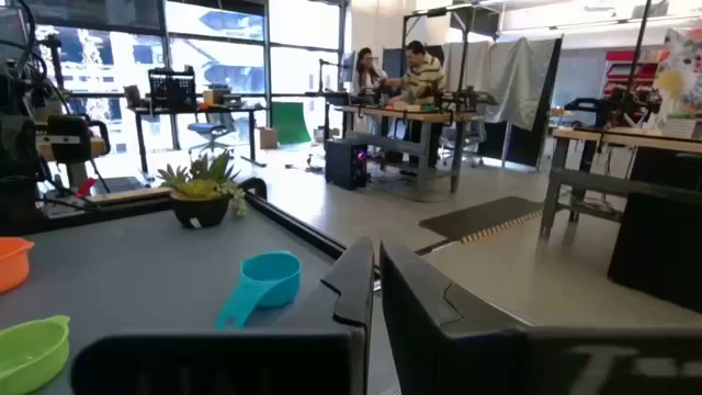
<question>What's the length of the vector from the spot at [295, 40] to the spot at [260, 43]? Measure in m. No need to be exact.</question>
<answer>0.5m</answer>
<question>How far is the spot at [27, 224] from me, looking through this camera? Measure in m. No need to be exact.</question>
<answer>0.6m</answer>
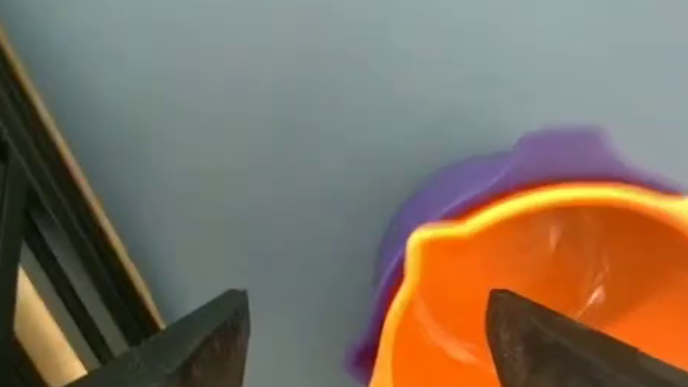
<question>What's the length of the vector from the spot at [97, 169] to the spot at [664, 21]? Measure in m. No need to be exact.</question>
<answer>0.2m</answer>
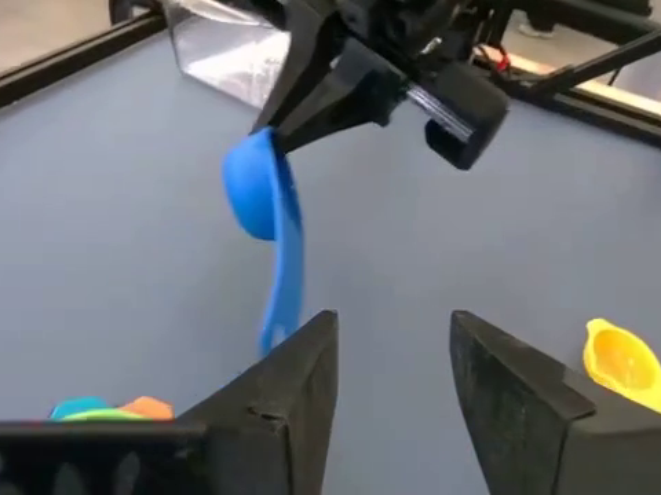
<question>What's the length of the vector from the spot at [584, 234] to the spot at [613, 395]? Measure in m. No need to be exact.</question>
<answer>0.4m</answer>
